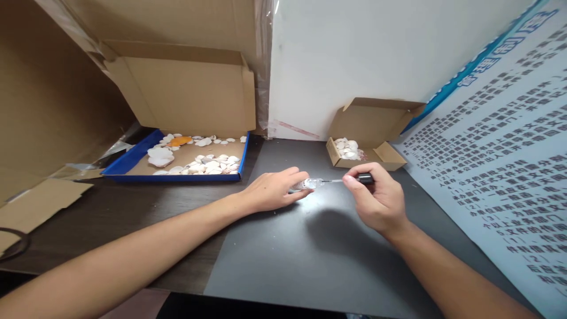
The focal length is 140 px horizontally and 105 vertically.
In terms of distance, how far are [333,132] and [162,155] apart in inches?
18.74

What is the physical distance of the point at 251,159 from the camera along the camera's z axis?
0.377m

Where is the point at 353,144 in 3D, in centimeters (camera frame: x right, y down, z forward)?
(18.3, -4.4, 34.7)

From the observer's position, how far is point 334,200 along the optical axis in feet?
0.941

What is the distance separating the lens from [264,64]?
0.953 ft

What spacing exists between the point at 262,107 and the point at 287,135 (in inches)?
5.33

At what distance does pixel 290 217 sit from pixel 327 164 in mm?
204

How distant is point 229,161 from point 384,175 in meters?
0.308

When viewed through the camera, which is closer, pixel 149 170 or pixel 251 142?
pixel 149 170

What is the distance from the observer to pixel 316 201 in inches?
11.17

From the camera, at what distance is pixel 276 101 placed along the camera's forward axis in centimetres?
36.5

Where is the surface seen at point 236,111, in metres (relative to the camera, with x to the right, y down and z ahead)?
(-0.121, -0.172, 0.391)

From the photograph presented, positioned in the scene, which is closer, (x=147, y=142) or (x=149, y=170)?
(x=149, y=170)

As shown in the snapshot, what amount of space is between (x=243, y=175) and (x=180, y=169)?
0.143 metres

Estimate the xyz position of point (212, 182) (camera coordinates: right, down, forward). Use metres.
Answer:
(-0.148, 0.071, 0.310)

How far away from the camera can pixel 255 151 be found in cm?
40.5

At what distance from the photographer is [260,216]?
0.837 ft

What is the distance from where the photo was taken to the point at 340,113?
0.372 metres

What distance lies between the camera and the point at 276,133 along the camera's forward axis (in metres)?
0.443

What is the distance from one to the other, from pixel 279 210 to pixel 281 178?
0.091 meters
